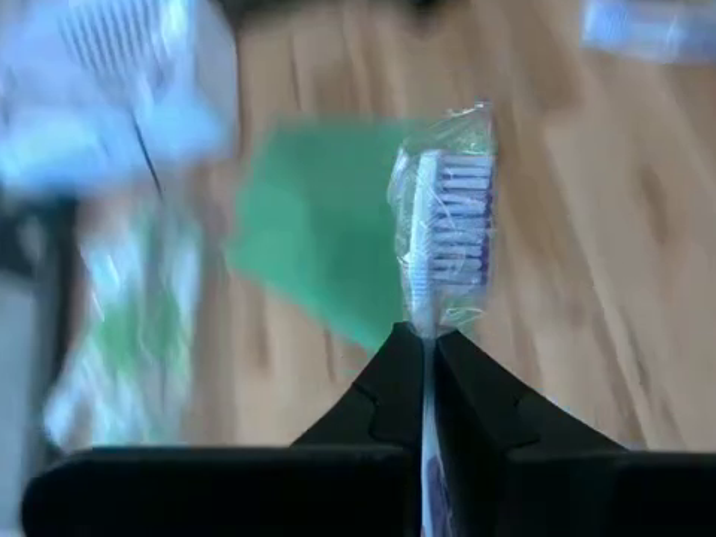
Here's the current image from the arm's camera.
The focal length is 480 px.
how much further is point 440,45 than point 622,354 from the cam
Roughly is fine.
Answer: 11 cm.
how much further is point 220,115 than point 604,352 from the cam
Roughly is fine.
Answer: 11 cm.
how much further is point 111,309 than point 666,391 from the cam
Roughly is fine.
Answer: 12 cm.
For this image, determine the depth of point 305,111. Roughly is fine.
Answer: 41 cm.
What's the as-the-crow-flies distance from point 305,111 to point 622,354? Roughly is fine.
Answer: 30 cm.
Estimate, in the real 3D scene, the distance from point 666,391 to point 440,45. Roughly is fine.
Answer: 30 cm.
